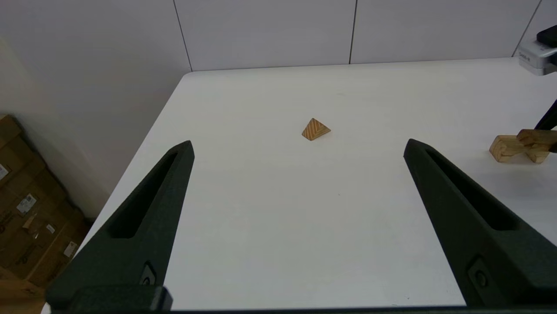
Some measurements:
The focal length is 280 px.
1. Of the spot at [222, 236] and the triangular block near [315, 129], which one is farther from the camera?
The triangular block near [315, 129]
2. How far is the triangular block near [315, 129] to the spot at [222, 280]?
27.7 centimetres
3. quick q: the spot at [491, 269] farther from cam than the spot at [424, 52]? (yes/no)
No
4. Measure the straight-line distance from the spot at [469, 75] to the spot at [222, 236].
64.2 centimetres
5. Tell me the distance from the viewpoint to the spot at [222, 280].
29.2 centimetres
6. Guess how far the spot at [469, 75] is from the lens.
63.0 centimetres
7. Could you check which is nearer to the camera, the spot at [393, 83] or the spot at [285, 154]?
The spot at [285, 154]
